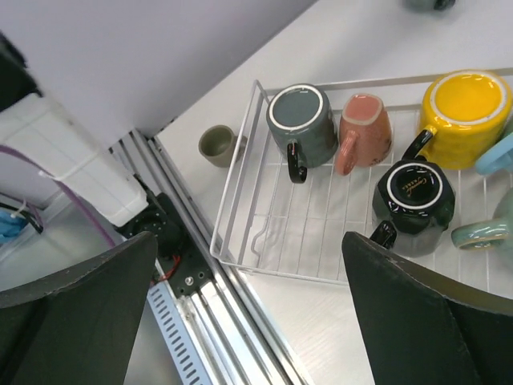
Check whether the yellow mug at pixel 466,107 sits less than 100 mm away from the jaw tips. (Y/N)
N.
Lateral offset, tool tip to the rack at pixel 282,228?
My estimate is 4.4 cm right.
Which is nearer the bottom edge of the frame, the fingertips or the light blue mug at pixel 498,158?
The fingertips are nearer the bottom of the frame than the light blue mug at pixel 498,158.
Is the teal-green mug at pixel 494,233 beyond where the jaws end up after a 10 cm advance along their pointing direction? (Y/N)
N.
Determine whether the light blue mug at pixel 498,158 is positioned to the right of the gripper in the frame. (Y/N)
Y.
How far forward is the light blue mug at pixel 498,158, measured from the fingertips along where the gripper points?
Approximately 16.3 cm.
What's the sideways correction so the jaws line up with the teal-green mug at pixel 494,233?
I'd say 22.8 cm right.
